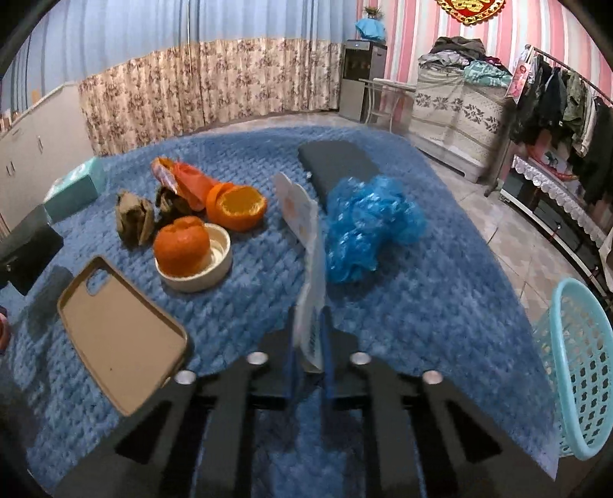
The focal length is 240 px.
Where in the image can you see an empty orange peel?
[239,207]

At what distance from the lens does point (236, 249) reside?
0.187 meters

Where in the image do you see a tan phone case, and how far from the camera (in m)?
(118, 333), 0.124 m

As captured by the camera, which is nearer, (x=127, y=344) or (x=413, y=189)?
(x=127, y=344)

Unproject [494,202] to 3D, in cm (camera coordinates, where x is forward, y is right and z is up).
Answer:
(133.7, 140.5, 36.7)

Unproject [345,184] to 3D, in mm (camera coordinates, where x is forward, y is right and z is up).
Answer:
(174, 29, 51)

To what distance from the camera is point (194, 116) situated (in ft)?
6.034

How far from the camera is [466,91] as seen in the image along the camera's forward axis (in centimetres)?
115.8

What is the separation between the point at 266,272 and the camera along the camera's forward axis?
17.2cm

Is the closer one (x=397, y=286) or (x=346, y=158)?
(x=397, y=286)

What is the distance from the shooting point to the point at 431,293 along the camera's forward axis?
0.532ft

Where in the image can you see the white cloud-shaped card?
(308, 268)

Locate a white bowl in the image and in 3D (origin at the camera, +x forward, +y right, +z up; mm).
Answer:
[207,274], at (152, -69, -16)

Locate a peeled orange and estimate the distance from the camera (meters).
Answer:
(182,245), 0.142 meters

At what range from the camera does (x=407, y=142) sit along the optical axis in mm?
377

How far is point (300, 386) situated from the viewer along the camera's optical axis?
0.117m

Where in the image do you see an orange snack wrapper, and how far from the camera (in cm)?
[180, 180], 19.0 cm

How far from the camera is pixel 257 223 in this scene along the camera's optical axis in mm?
204

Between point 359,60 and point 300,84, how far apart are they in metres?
0.745

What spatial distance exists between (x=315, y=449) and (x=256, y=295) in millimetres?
107

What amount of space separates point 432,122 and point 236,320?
82.49 inches

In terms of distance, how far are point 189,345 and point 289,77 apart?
2799 millimetres

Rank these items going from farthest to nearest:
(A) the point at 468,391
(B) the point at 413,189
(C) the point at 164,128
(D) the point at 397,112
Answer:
(D) the point at 397,112, (C) the point at 164,128, (B) the point at 413,189, (A) the point at 468,391
